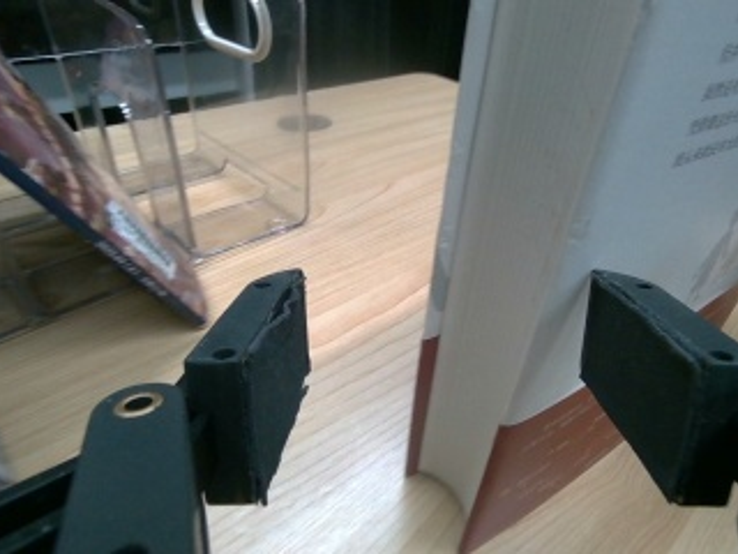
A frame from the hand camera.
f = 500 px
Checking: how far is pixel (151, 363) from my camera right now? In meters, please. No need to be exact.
0.23 m.
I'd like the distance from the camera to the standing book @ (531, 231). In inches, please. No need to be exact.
4 in.
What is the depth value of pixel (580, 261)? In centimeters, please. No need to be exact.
10 cm.
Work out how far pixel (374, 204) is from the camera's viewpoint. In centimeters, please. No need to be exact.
36 cm.
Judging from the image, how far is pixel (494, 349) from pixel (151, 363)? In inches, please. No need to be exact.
7 in.
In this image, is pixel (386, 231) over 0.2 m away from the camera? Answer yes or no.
Yes.
